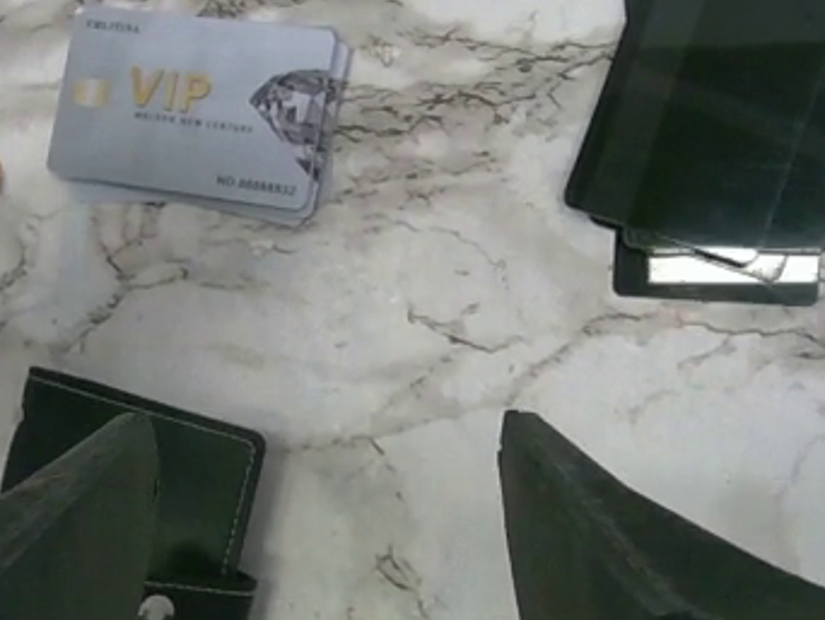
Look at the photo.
Tell me the sideways distance I'd have to cover to line up with the grey card seen at (189, 107). In m, please. Reply in plain English. Compared with the fingertips, the grey card seen at (189, 107) sits off to the side by 0.045 m to the left.
If the gripper moves 0.3 m in the direction it points, is it still short of the grey card seen at (189, 107), or not? Return a boolean. False
